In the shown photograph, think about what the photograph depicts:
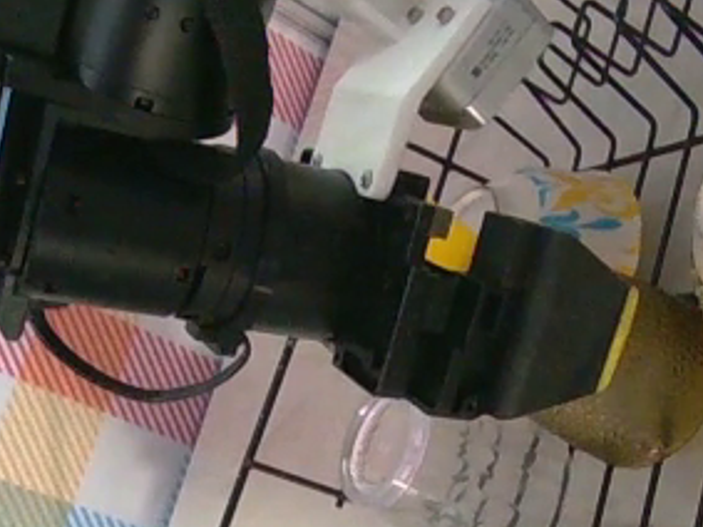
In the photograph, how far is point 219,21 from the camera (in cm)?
24.5

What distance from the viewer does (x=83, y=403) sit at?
869 mm

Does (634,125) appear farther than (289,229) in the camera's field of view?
Yes

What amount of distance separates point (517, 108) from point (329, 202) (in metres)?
0.36

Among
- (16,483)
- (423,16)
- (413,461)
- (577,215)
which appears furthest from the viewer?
(16,483)

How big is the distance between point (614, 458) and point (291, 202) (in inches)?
7.18

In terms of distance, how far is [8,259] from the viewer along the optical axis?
272mm

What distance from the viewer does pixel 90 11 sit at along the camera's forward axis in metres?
0.24

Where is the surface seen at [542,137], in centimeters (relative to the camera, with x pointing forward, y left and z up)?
(59.6, -11.3, 7.3)

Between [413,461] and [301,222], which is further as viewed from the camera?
[413,461]

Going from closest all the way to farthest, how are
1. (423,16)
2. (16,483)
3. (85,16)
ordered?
(85,16) < (423,16) < (16,483)

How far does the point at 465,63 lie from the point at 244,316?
102 millimetres

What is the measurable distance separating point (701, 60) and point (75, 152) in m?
0.34

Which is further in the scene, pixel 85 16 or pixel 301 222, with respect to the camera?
pixel 301 222

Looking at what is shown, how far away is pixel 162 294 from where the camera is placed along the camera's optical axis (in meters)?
0.28

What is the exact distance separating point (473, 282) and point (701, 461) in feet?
0.53

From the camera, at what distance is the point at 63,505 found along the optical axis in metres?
0.84

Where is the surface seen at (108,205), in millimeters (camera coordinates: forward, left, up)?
(269, 67, 16)

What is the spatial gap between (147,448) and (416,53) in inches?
26.17

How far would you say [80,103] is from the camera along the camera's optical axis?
0.831 feet

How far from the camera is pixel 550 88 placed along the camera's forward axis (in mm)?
611

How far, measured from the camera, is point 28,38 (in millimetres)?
245

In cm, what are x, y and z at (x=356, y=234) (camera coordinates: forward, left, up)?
(30.5, -0.1, 0.8)
